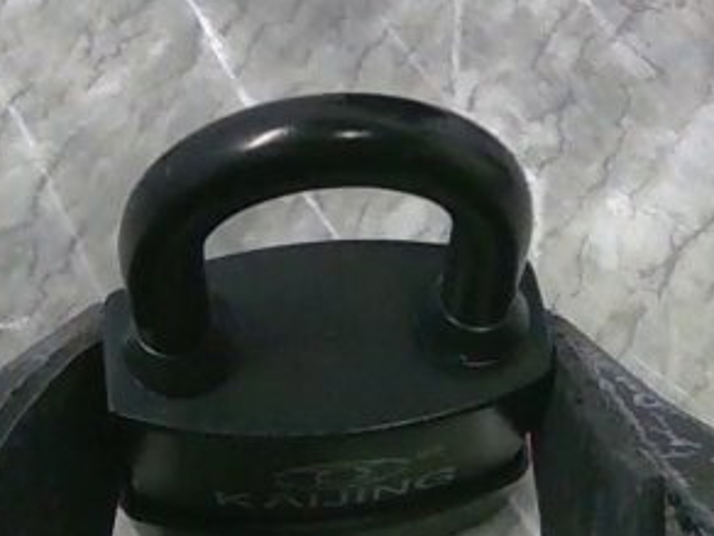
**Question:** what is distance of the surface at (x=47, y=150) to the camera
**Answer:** 19.2 centimetres

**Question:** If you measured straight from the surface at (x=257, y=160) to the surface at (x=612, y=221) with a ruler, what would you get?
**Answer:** 10.9 centimetres

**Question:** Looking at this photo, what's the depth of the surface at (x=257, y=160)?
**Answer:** 9.7 centimetres

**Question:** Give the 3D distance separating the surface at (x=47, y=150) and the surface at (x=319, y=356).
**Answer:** 9.1 centimetres

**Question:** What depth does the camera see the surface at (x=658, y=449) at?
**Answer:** 9.4 centimetres

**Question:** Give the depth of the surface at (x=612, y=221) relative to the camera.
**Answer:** 19.1 centimetres

